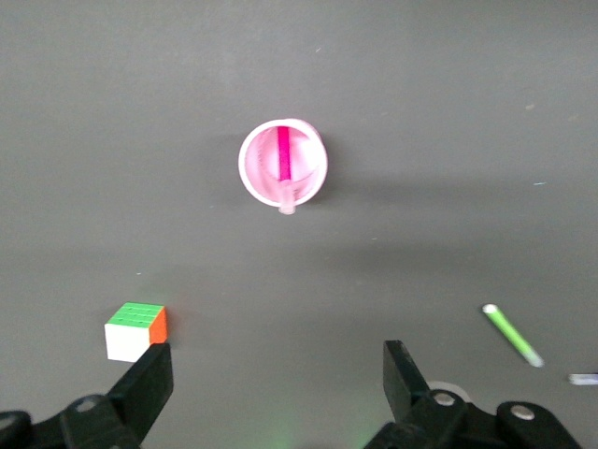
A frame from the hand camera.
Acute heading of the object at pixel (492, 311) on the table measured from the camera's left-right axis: 46 degrees
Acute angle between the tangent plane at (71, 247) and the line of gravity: 90 degrees
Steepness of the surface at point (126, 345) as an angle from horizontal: 1 degree
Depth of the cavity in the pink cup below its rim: 95 mm
